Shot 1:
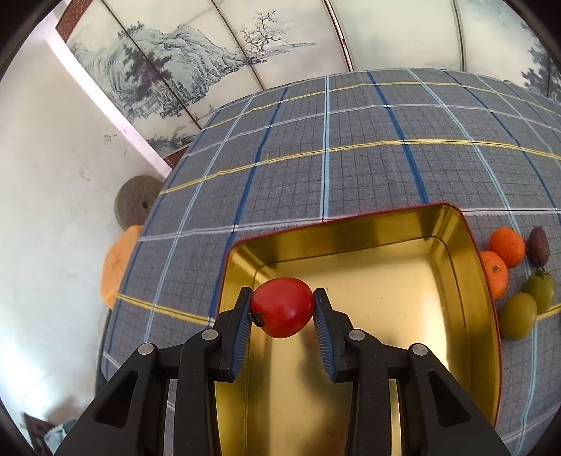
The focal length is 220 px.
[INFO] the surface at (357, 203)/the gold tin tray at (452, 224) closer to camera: The gold tin tray at (452, 224).
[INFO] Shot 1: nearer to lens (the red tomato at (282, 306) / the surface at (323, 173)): The red tomato at (282, 306).
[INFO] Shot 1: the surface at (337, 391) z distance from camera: 124 mm.
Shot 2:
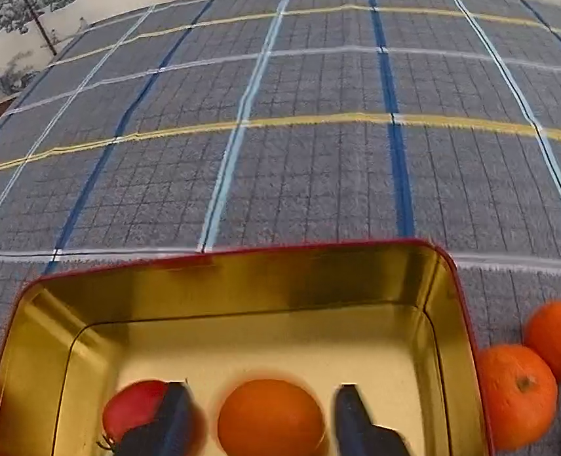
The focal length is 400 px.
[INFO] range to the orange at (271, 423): 115 mm.
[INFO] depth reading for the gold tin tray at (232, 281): 153 mm.
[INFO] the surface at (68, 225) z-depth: 242 mm.
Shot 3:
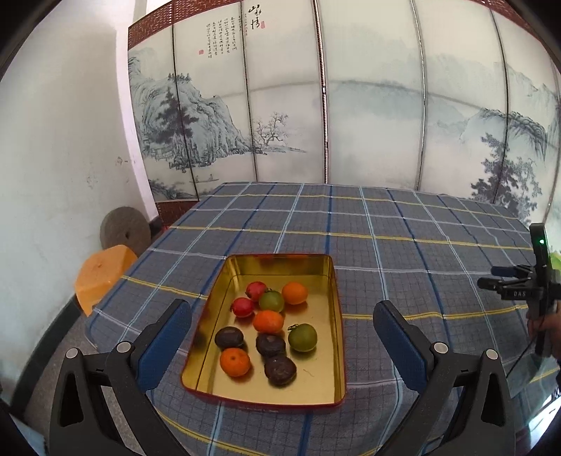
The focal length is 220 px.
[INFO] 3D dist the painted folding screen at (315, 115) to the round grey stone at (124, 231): 1525 mm.
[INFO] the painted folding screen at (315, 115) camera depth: 916 mm.
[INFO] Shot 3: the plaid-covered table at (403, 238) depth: 444 mm.
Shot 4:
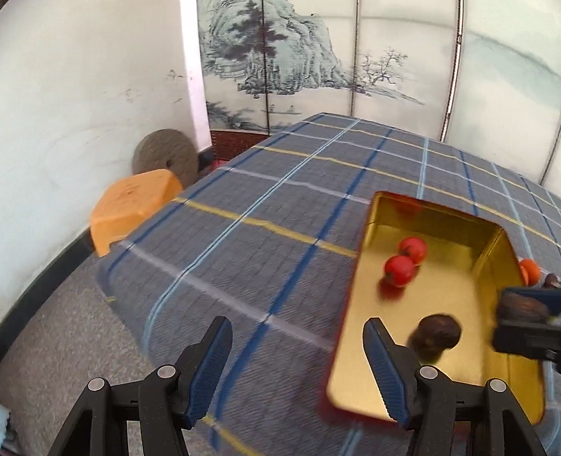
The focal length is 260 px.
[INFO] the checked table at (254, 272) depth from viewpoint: 252 mm.
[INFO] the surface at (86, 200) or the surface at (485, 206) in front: The surface at (485, 206).
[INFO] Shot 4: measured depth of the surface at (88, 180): 1100 mm.
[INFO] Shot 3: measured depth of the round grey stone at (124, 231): 1331 mm.
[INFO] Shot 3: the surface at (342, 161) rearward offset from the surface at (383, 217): 459 mm.
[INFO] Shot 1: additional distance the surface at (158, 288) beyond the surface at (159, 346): 49 mm.
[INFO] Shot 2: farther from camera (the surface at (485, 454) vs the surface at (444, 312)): The surface at (444, 312).
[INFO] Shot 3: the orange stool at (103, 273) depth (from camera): 644 mm.
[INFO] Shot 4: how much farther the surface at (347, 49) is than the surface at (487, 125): 290 mm.
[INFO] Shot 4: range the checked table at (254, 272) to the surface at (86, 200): 1391 mm.
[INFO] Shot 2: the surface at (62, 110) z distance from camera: 358 mm.
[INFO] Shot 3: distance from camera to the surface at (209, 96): 1085 mm.
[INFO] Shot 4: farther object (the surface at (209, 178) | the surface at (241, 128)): The surface at (241, 128).
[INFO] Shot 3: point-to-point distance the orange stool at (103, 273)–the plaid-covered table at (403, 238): 1034 mm.
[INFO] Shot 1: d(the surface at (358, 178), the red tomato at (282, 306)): 174 mm.
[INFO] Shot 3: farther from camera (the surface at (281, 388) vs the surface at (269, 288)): The surface at (269, 288).
